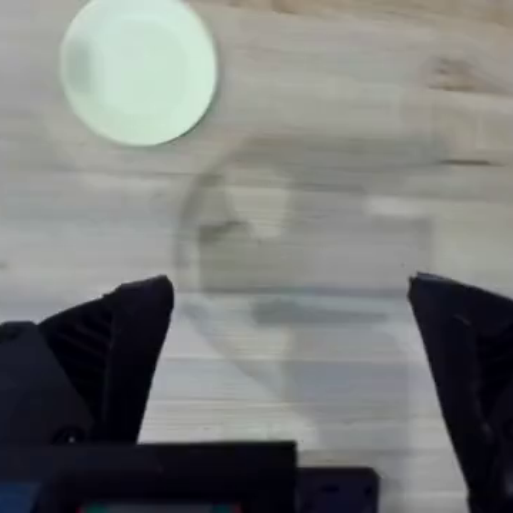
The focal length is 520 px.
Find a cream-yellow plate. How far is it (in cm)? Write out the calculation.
Pixel: (136, 54)
Edge pixels: (60, 72), (215, 72)
Size in the image = 215 − 60 = 155 px
Physical size ≈ 11.5 cm
Depth = focal length × physical size ÷ size in the image = 520 × 11.5 ÷ 155 = 38.6 cm
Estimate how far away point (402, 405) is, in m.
0.460
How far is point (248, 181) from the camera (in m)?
0.420
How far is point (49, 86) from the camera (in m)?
0.393
